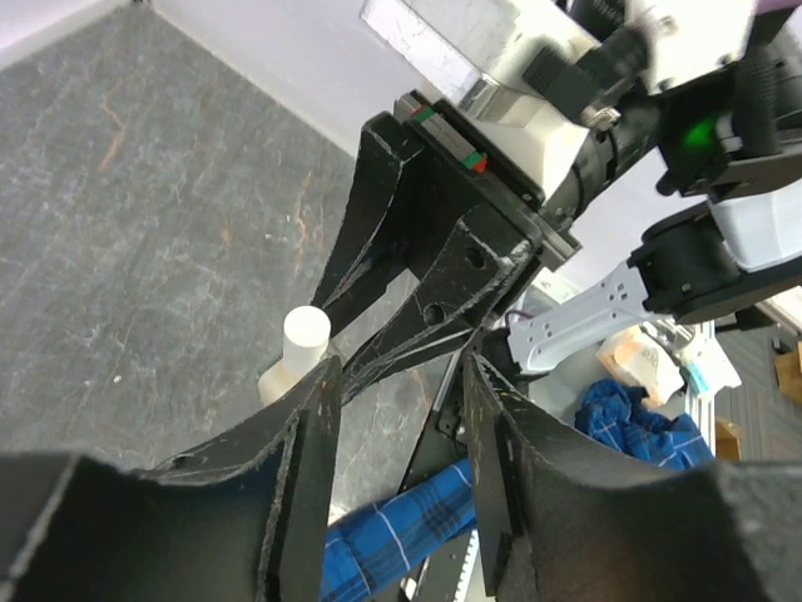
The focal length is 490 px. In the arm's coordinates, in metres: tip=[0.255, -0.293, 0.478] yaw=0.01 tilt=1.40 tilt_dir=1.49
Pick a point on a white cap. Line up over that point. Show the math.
White cap: at (307, 334)
Going straight down, the gripper lands at: (214, 513)
Error right in the picture ~ -0.025 m (measured in the arm's xy plane; from this camera angle, the point appears right of the landing spot)
Error up in the picture ~ 0.014 m
Picture right, in the arm's axes = (cos(yaw), sin(yaw)) = (cos(0.01), sin(0.01)) = (1.000, 0.010)
Picture up, in the arm's axes = (-sin(yaw), cos(yaw)) = (-0.010, 1.000)
Move = error right * picture right + error up * picture up = -0.025 * (1.000, 0.010) + 0.014 * (-0.010, 1.000) = (-0.025, 0.014) m
Goal = tip + move = (0.255, -0.293) + (-0.025, 0.014) = (0.230, -0.279) m
Length of the move = sqrt((-0.025)**2 + 0.014**2) = 0.029 m
Lined up to begin with (within 0.02 m)? 0.029 >= 0.02, so no
